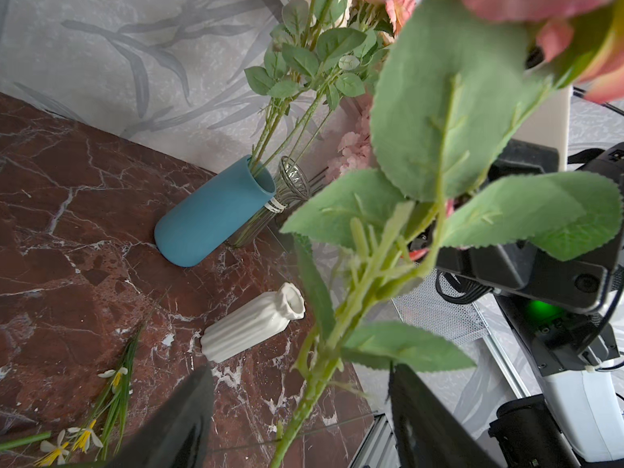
**Question:** How far is the white vase at pixel <264, 316> from the end effector fingertips? Use a full sentence.
**Answer:** The straight-line distance between the gripper tips and the white vase at pixel <264, 316> is 12.0 in.

